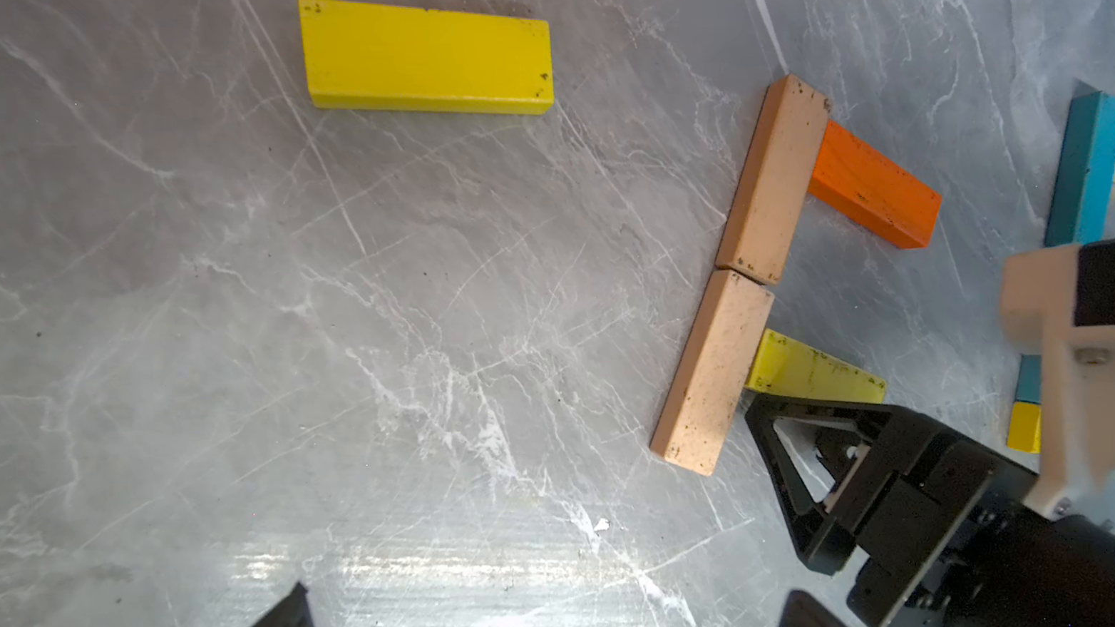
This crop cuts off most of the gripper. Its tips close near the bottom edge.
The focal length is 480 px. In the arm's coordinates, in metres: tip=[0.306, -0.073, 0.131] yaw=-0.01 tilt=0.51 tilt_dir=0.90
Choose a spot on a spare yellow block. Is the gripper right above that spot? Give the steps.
Spare yellow block: at (424, 57)
Spot straight below the gripper: (461, 453)
Offset right in the picture: about -0.013 m
Offset up in the picture: about 0.143 m
Picture right, in the arm's axes = (cos(yaw), sin(yaw)) = (cos(-0.01), sin(-0.01)) = (1.000, -0.010)
Picture up, in the arm's axes = (-sin(yaw), cos(yaw)) = (0.010, 1.000)
Move = offset right * picture right + offset up * picture up = -0.013 * (1.000, -0.010) + 0.143 * (0.010, 1.000) = (-0.012, 0.143) m
Goal = tip + move = (0.306, -0.073) + (-0.012, 0.143) = (0.294, 0.070) m
Distance to move = sqrt((-0.012)^2 + 0.143^2) = 0.144 m
Lined up (within 0.02 m)? 0.144 >= 0.02, so no
